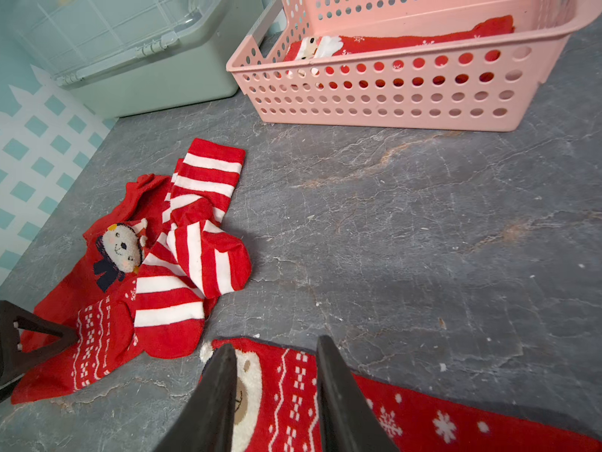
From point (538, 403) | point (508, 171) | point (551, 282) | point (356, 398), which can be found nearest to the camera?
point (356, 398)

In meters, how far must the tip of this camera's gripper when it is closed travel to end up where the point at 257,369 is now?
0.118

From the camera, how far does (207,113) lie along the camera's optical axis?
420mm

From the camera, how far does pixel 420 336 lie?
18.6cm

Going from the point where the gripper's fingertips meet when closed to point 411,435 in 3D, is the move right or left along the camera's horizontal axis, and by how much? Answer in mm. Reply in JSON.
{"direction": "right", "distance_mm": 75}

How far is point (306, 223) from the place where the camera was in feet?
0.838

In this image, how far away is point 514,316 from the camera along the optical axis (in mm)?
178

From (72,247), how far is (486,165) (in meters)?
0.541

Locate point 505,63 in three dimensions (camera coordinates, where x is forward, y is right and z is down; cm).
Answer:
(19.0, 14.0, -10.5)

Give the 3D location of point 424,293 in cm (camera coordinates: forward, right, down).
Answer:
(19.8, 8.8, 4.5)

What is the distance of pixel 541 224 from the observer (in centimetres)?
19.8

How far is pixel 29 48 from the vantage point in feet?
1.349

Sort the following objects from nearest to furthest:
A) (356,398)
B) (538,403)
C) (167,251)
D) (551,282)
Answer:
(356,398) → (538,403) → (551,282) → (167,251)

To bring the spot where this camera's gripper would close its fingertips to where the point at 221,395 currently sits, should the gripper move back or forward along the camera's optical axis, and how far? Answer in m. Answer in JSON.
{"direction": "back", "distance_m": 0.018}

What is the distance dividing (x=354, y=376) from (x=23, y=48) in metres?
0.780

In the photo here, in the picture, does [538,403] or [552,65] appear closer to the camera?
[538,403]

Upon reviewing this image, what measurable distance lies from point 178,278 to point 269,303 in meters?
0.096

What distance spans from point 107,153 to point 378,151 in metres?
0.534

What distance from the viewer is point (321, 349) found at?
0.312 ft

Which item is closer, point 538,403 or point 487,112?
point 538,403

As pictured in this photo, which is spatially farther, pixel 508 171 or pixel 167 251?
pixel 167 251

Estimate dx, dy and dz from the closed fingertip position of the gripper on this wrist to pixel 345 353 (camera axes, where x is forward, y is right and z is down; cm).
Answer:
(9.8, 4.2, 3.9)

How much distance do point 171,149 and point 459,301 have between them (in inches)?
16.88

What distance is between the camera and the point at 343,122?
294 millimetres

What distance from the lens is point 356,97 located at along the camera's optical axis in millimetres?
257

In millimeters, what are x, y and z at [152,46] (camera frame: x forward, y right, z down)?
(333, -213, -240)

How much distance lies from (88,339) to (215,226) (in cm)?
18.2
